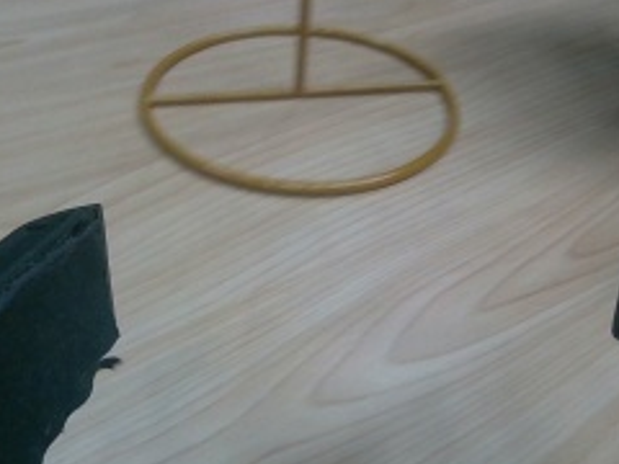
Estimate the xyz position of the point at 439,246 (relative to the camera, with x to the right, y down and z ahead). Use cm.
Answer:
(4.9, 0.5, 21.0)

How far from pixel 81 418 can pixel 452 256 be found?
0.133 metres

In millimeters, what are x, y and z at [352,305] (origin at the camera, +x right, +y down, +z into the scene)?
(14, 24, 187)

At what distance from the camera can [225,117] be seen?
0.875 feet

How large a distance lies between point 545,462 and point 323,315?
0.075 meters

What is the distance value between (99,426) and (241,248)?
7.6 centimetres

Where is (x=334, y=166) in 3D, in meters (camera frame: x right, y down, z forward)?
(0.011, -0.029, 0.243)

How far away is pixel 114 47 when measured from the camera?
31.6cm

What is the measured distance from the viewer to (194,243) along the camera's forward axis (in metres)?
0.204

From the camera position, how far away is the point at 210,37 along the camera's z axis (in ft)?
1.057

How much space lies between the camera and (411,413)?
0.522 feet

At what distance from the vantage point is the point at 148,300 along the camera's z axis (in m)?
0.184

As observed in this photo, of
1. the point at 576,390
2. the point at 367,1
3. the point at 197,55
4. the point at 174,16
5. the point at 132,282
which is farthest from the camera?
the point at 367,1

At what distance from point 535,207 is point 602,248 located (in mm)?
30

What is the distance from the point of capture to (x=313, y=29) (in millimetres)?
340

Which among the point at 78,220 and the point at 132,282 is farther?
the point at 132,282

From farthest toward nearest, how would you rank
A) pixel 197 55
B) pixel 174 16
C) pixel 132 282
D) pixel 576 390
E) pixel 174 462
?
pixel 174 16, pixel 197 55, pixel 132 282, pixel 576 390, pixel 174 462

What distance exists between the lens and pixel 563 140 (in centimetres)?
27.0

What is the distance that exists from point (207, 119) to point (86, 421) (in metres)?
0.154

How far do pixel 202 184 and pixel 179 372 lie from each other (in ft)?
0.291

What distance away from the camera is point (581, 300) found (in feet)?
0.636

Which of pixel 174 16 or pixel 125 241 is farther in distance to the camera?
pixel 174 16

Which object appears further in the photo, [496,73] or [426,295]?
[496,73]
